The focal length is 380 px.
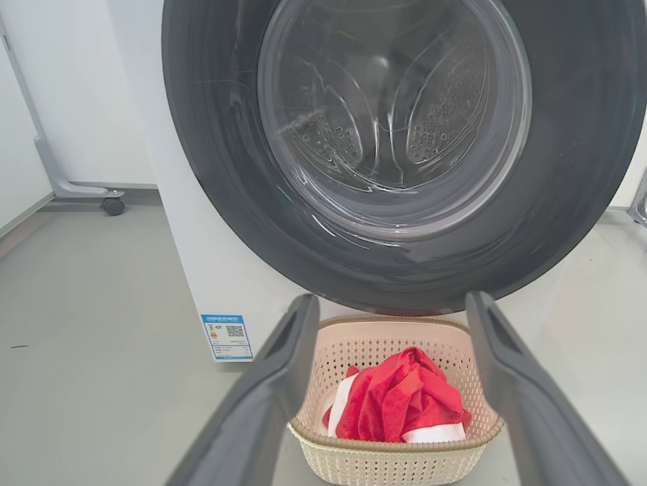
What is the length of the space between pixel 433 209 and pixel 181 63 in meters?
0.32

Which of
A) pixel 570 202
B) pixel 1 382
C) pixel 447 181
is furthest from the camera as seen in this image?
pixel 1 382

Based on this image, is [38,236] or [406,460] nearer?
[406,460]

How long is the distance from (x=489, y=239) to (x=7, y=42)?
1.17 meters

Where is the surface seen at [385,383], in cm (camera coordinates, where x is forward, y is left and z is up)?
(43.8, -7.1, -16.3)

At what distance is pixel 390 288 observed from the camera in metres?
0.46

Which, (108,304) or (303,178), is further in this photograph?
(108,304)

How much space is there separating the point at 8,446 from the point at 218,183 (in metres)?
0.47

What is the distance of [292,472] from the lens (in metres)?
0.51

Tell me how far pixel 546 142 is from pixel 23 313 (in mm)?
948

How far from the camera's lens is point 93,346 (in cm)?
73.4

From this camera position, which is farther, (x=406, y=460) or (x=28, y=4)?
(x=28, y=4)

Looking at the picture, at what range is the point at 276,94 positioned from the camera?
1.470 feet

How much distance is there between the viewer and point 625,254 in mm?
911

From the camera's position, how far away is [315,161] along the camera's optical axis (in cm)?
50.0

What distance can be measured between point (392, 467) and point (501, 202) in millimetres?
310

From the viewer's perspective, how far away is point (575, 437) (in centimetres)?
5.7

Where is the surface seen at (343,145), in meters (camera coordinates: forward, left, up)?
(0.497, -0.027, 0.126)

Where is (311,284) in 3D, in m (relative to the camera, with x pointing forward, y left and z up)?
(0.495, 0.014, -0.053)

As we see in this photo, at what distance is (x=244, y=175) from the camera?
0.47 meters

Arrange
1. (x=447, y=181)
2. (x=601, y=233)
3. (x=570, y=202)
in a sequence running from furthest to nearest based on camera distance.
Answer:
(x=601, y=233)
(x=447, y=181)
(x=570, y=202)

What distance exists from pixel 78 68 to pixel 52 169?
299 mm

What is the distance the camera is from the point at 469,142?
0.45m
